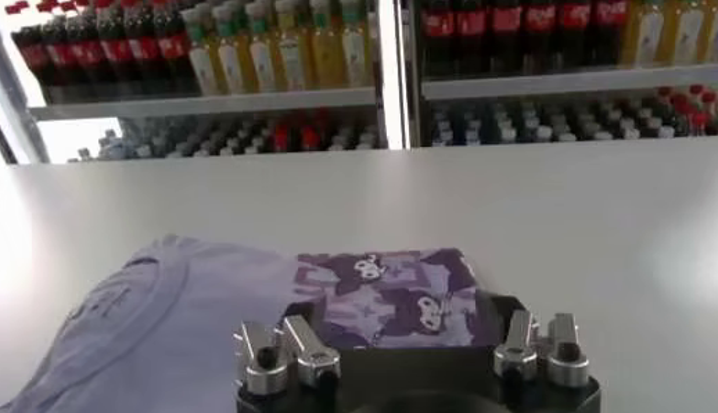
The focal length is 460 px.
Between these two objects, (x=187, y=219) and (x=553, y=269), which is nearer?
(x=553, y=269)

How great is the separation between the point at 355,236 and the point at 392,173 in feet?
0.386

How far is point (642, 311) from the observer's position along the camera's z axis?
288 mm

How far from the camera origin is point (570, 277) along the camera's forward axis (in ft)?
1.063

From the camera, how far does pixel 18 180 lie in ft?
1.959

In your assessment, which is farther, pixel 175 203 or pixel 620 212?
pixel 175 203

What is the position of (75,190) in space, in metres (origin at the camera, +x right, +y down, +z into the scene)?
(-0.327, -0.018, 0.553)

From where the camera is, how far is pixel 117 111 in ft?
3.852

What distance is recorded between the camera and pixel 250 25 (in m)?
1.059

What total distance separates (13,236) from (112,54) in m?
0.782

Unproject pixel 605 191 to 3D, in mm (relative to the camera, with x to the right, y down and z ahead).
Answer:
(231, -14, 414)

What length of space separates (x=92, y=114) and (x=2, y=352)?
1.008m

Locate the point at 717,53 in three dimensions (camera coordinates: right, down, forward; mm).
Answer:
(745, -319, 897)

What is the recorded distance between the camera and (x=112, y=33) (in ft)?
3.599

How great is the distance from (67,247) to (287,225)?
20.8 cm

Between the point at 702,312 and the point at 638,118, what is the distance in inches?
38.15

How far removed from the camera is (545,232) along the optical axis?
373 millimetres

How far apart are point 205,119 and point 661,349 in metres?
1.360

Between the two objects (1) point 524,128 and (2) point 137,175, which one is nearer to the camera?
(2) point 137,175

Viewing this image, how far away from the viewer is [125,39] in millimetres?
1105

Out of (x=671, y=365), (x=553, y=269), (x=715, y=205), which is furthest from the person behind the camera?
(x=715, y=205)

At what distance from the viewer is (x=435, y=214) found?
41.9 cm

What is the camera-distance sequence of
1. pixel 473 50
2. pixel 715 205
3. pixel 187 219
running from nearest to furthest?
pixel 715 205, pixel 187 219, pixel 473 50
